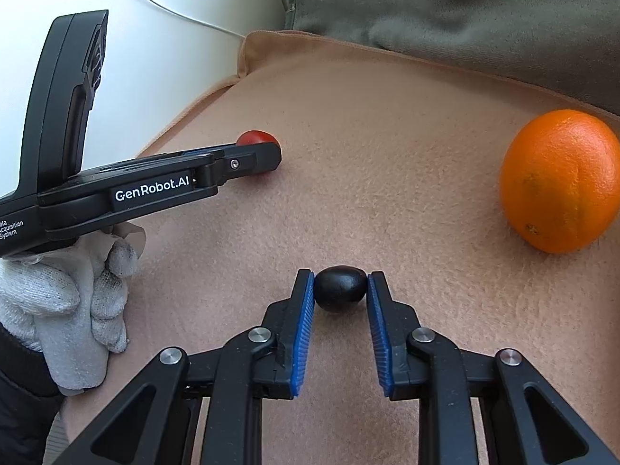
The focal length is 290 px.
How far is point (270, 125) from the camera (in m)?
0.241
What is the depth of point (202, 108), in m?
0.305
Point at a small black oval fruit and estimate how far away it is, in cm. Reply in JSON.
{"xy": [339, 288], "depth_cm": 11.5}
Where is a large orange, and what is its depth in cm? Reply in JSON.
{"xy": [562, 180], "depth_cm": 8.7}
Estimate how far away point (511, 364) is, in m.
0.061
